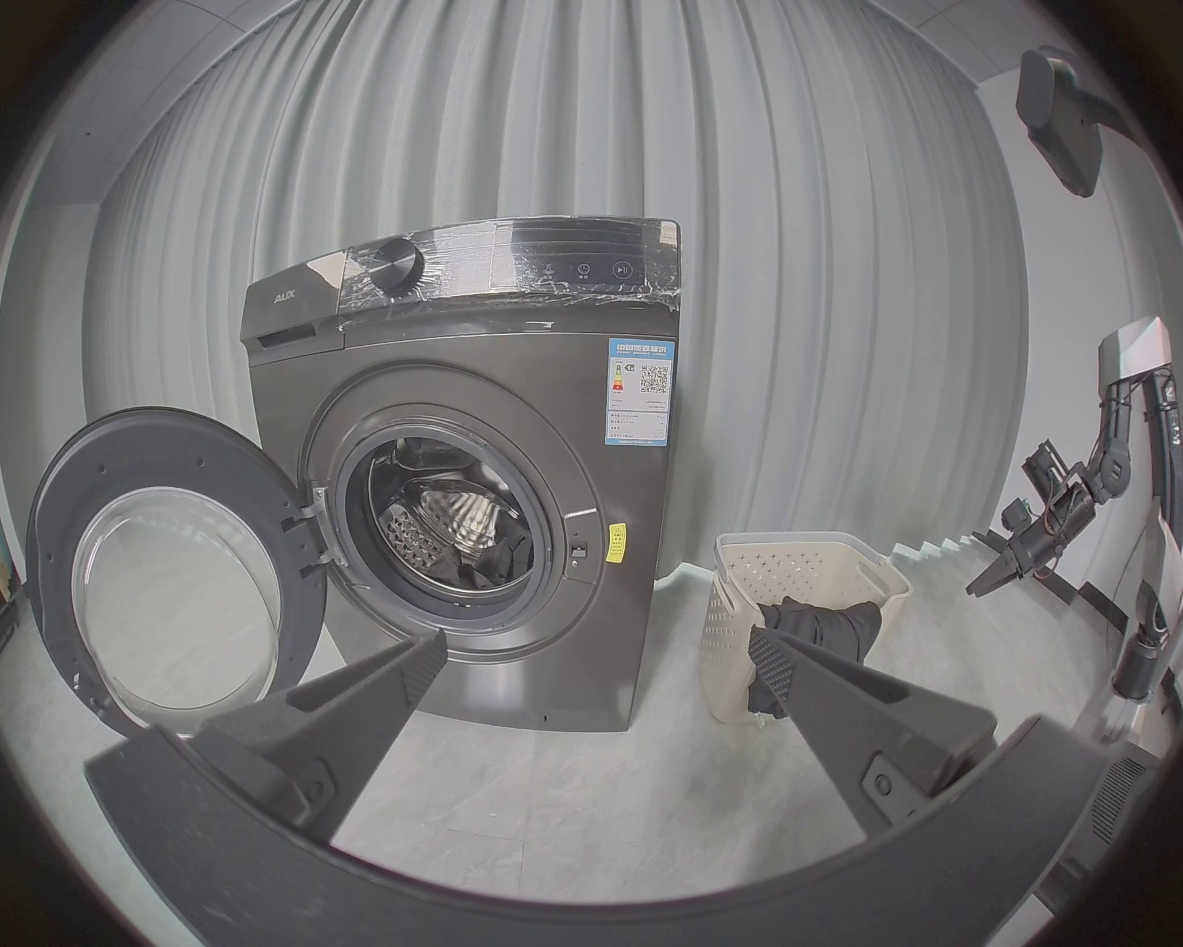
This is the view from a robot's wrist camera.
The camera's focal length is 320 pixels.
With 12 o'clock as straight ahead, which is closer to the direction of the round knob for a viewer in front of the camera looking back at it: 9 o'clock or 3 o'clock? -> 3 o'clock
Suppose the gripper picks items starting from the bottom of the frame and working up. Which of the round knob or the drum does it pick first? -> the drum
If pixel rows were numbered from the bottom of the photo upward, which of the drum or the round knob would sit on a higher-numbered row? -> the round knob
